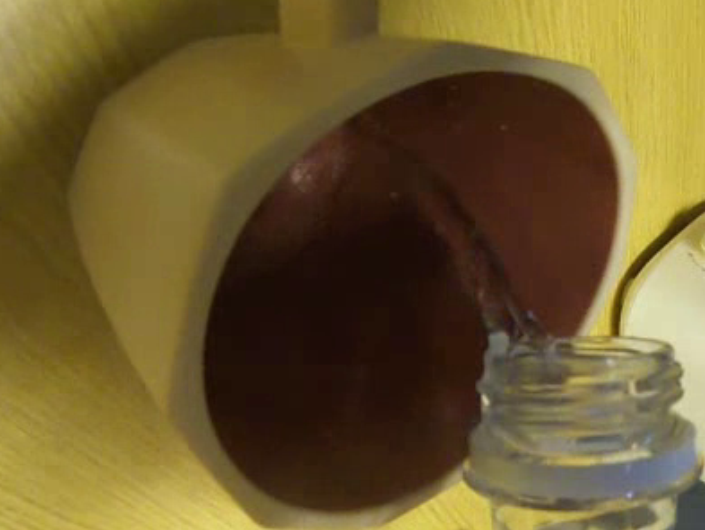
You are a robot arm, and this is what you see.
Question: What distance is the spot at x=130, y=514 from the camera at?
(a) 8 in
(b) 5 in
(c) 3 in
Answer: a

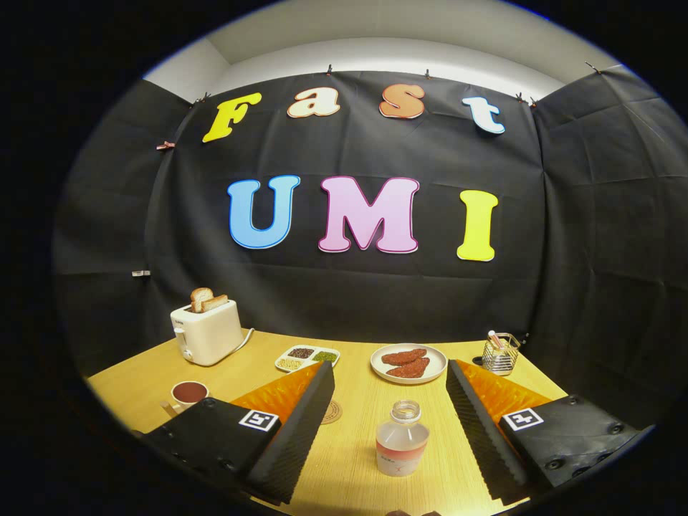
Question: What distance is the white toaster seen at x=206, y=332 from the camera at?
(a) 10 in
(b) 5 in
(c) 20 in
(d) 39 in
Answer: c

